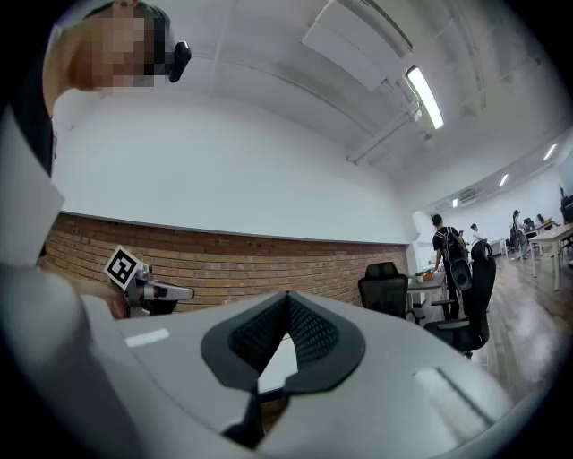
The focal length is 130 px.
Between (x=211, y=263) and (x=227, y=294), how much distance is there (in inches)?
9.79

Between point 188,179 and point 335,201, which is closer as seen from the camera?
point 188,179

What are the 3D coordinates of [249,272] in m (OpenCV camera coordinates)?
(-0.298, 0.336, 0.965)

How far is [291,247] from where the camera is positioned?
1.192 meters

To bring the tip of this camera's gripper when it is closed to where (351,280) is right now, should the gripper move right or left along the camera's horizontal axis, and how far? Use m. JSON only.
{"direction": "right", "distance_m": 0.722}

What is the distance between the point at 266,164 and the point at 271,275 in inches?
38.14

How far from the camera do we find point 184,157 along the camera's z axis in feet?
2.693

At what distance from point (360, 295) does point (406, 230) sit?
6.867 ft

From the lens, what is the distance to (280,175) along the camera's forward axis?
1199mm

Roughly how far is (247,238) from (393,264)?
143.0cm

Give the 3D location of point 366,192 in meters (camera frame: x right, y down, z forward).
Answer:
(1.212, -0.549, 1.912)

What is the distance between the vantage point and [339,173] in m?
1.696

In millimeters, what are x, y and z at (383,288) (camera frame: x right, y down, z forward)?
(957, 616, 1139)

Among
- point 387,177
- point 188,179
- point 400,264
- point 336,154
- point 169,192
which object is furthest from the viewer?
point 387,177

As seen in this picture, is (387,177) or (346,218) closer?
(346,218)

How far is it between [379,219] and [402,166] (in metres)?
1.918

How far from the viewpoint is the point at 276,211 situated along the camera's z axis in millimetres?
1064

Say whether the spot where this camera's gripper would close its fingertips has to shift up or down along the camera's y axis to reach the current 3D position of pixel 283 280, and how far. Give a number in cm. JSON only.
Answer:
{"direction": "down", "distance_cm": 38.0}

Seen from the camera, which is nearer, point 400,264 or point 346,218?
point 346,218

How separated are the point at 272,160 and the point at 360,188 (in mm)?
1378

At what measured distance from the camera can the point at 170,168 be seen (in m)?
0.750

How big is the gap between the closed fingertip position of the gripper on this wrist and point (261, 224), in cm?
89.2

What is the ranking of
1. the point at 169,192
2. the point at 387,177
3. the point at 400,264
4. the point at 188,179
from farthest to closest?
the point at 387,177 > the point at 400,264 > the point at 188,179 > the point at 169,192

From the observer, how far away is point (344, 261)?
4.742ft

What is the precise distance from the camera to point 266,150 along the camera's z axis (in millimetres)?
1215

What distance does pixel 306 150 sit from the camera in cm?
152.1

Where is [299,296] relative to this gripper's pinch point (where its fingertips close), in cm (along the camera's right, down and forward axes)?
(1.5, 0.1, -0.8)
